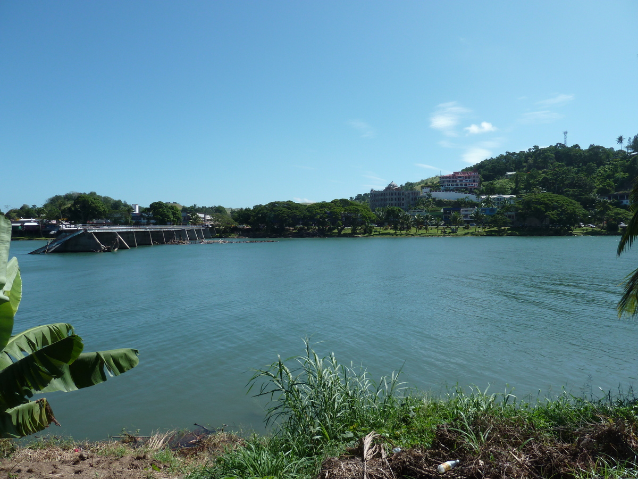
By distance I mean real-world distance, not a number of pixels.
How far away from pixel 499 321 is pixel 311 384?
14.4 meters

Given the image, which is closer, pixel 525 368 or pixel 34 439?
pixel 34 439

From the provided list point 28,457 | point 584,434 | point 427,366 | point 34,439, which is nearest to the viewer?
point 584,434

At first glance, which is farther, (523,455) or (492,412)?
(492,412)

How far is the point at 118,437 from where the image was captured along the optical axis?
807 cm

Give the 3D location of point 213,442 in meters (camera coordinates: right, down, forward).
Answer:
(-2.04, 3.93, 7.27)

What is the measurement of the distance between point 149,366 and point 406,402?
922 centimetres

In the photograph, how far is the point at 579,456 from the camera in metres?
4.07

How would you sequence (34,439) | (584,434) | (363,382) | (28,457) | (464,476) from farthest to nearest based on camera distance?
(363,382)
(34,439)
(28,457)
(584,434)
(464,476)

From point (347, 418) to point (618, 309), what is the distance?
6.02 meters

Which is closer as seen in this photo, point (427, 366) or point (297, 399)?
point (297, 399)

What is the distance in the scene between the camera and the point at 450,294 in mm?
24656

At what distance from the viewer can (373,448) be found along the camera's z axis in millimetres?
4285

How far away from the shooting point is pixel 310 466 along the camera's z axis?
4.70 meters

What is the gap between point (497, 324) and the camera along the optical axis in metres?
17.1

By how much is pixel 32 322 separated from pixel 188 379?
12442 millimetres

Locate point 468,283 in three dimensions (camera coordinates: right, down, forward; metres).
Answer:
(11.40, 3.35, 28.67)

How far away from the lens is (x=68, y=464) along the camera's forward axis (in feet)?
18.4

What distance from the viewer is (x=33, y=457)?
228 inches

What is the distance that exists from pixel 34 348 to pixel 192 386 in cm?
609

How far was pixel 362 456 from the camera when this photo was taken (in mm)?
4109

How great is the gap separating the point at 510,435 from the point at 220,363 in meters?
10.0

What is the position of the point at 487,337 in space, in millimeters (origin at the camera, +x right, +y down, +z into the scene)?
(6855, 3962, 15234)
